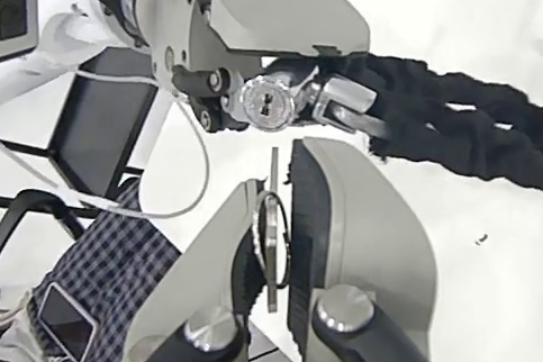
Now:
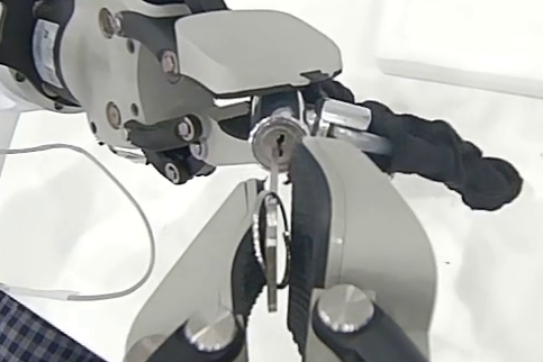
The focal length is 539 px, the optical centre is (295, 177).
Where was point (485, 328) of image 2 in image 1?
out of view
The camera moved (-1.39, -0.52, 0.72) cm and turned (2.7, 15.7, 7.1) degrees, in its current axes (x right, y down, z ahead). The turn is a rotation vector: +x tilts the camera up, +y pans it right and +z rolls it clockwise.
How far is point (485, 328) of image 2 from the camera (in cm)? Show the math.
In image 1: out of view, so can't triangulate
Estimated depth ≈ 42.6 cm
